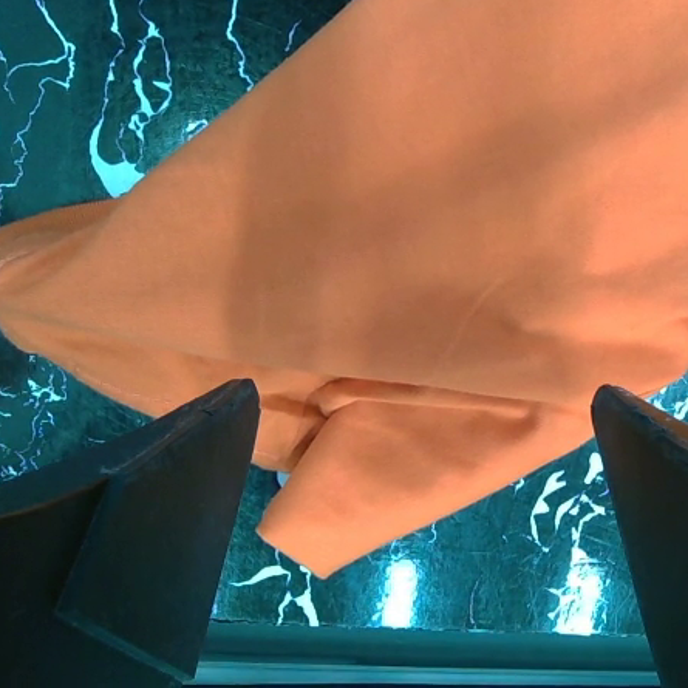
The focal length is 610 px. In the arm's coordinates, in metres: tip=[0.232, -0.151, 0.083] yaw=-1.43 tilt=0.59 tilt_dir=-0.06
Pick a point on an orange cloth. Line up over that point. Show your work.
Orange cloth: at (540, 163)
Going straight down, the gripper lands at: (416, 369)
Offset right in the image ≈ 0.034 m
Offset up in the image ≈ 0.057 m
Image right, in the arm's axes = (cos(yaw), sin(yaw)) = (cos(-1.43), sin(-1.43)) = (0.140, -0.990)
Image up, in the arm's axes = (-sin(yaw), cos(yaw)) = (0.990, 0.140)
Move = offset right × image right + offset up × image up = 0.034 × (0.140, -0.990) + 0.057 × (0.990, 0.140) = (0.061, -0.026) m
New position = tip + move = (0.232, -0.151) + (0.061, -0.026) = (0.293, -0.177) m
Distance to move = √(0.061² + (-0.026)²) = 0.066 m
Lined up before the move (within 0.02 m)? 0.066 ≥ 0.02, so no
